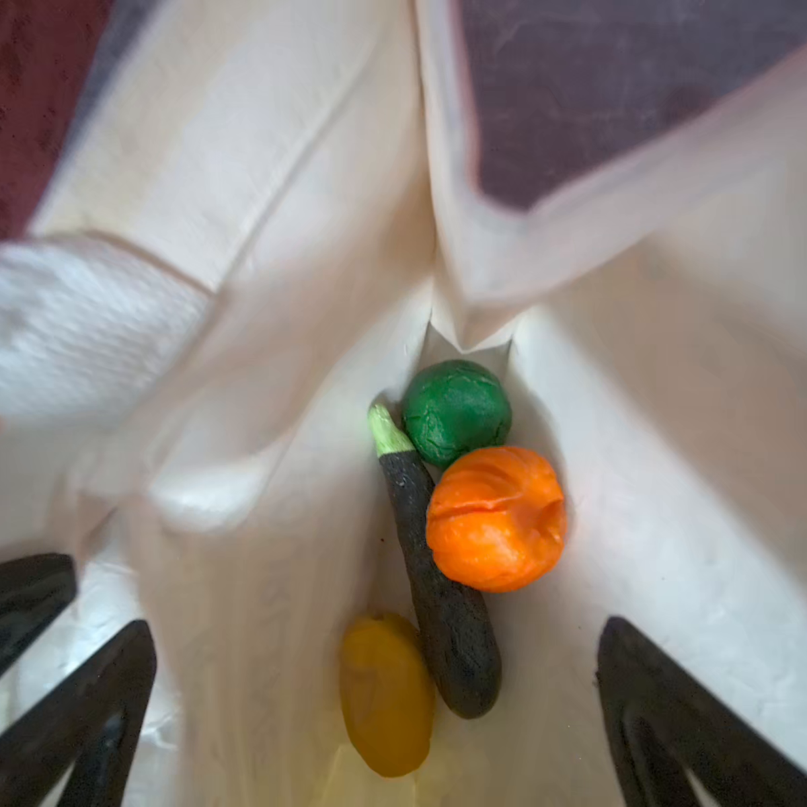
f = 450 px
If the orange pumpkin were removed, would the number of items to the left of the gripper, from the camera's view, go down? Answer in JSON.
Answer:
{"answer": "no"}
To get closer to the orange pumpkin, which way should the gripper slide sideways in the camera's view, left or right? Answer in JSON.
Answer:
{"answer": "right"}
